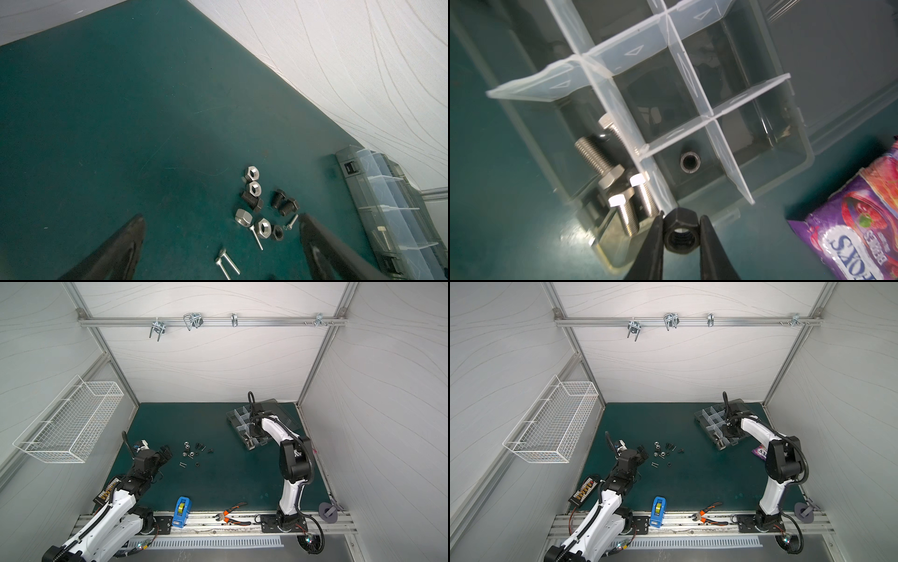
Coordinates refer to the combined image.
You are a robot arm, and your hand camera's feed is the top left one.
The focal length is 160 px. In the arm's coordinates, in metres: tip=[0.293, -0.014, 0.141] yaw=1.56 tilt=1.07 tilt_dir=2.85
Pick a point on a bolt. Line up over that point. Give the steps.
Bolt: at (382, 230)
Where the gripper would land: (171, 231)
Gap right in the picture ≈ 0.438 m
Gap up in the picture ≈ 0.000 m
Picture right, in the arm's axes = (cos(yaw), sin(yaw)) = (cos(1.56), sin(1.56)) = (0.011, 1.000)
Picture up, in the arm's axes = (-sin(yaw), cos(yaw)) = (-1.000, 0.011)
Move = gap right × picture right + gap up × picture up = 0.438 × (0.011, 1.000) + 0.000 × (-1.000, 0.011) = (0.005, 0.438) m
New position = tip + move = (0.293, -0.014) + (0.005, 0.438) = (0.298, 0.424) m
Distance to move = √(0.005² + 0.438²) = 0.438 m
Lined up before the move (within 0.02 m)? 0.438 ≥ 0.02, so no
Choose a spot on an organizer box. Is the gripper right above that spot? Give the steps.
Organizer box: at (378, 201)
Where the gripper would land: (171, 231)
Gap right in the picture ≈ 0.437 m
Gap up in the picture ≈ 0.053 m
Picture right, in the arm's axes = (cos(yaw), sin(yaw)) = (cos(1.56), sin(1.56)) = (0.011, 1.000)
Picture up, in the arm's axes = (-sin(yaw), cos(yaw)) = (-1.000, 0.011)
Move = gap right × picture right + gap up × picture up = 0.437 × (0.011, 1.000) + 0.053 × (-1.000, 0.011) = (-0.048, 0.438) m
New position = tip + move = (0.293, -0.014) + (-0.048, 0.438) = (0.245, 0.424) m
Distance to move = √((-0.048)² + 0.438²) = 0.441 m
Lined up (within 0.02 m)? 0.441 ≥ 0.02, so no
